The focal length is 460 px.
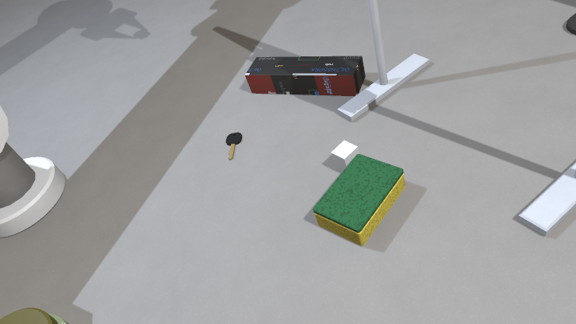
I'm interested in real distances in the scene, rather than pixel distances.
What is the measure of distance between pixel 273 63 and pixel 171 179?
25.0cm

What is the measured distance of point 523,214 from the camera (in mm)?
474

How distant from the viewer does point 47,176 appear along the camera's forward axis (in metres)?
0.703

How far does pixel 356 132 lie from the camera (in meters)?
0.641

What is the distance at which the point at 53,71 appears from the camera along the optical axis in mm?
1048

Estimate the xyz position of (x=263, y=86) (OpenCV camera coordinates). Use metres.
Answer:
(-0.040, -0.123, 0.751)

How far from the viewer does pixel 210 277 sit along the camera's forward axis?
53.5 cm

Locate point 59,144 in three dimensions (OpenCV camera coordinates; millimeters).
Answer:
(-416, -31, 823)

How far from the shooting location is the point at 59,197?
0.709 meters

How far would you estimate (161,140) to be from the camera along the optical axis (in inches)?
29.46

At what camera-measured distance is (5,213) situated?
666 millimetres
